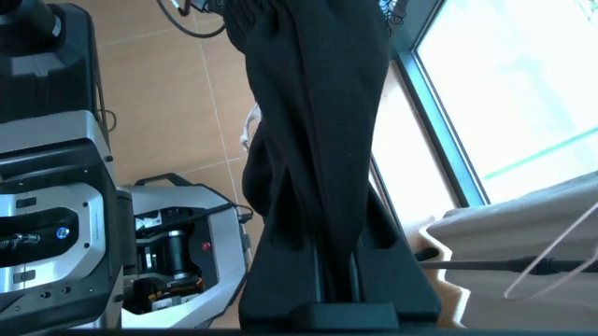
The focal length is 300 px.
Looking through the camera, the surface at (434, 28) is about 143 cm away.
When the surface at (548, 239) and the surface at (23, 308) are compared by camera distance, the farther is the surface at (548, 239).
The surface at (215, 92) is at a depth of 147 cm.
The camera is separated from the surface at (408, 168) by 139 cm.
